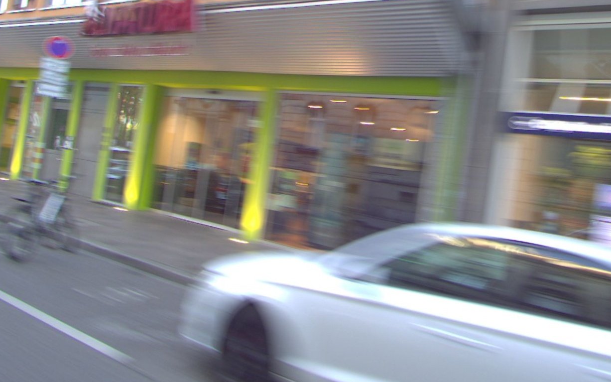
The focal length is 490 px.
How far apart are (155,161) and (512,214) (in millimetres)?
8350

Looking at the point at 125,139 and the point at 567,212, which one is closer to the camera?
the point at 567,212

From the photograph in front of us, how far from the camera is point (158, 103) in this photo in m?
12.1

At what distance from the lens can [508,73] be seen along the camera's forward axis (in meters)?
7.01

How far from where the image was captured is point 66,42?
39.8 feet

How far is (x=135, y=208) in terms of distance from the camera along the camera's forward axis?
12.0 meters

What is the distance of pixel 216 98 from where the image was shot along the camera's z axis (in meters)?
11.0

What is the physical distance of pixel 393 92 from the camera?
8.13 meters

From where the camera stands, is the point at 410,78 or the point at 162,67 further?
the point at 162,67

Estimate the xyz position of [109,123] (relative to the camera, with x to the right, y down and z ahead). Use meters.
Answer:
(-4.91, -1.66, 12.88)

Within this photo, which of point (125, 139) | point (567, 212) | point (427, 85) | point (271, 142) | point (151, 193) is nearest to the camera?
point (567, 212)

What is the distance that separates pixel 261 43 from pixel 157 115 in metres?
4.51

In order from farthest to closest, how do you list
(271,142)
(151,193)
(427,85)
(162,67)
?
(151,193) → (162,67) → (271,142) → (427,85)

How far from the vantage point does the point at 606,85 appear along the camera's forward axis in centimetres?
692

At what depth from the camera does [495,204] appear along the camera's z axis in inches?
280

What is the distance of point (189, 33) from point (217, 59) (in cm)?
112

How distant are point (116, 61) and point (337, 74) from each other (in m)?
6.13

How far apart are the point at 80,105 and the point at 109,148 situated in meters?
1.87

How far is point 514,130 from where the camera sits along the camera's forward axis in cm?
697

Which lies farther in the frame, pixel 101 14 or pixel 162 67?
pixel 162 67

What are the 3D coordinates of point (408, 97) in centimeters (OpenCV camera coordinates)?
(171, -149, 797)

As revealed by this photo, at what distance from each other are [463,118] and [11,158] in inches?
587

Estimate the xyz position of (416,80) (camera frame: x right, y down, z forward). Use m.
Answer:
(1.82, -1.74, 7.89)
